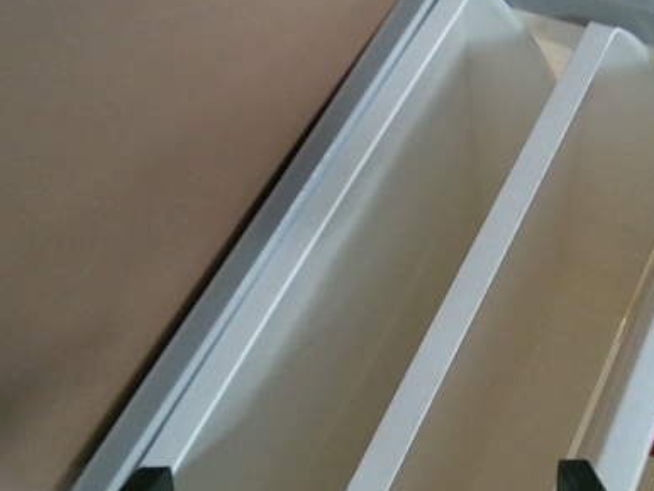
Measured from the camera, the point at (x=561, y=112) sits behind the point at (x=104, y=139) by 7 centimetres.
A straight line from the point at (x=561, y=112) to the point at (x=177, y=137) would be 14 centimetres long.
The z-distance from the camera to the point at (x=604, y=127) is 31 centimetres.
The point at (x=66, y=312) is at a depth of 20 centimetres.
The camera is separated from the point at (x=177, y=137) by 20 centimetres.
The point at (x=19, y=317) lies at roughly 18 centimetres from the camera.
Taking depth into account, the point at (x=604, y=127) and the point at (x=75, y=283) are 25 centimetres apart.
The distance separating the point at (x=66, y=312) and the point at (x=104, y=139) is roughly 5 centimetres.
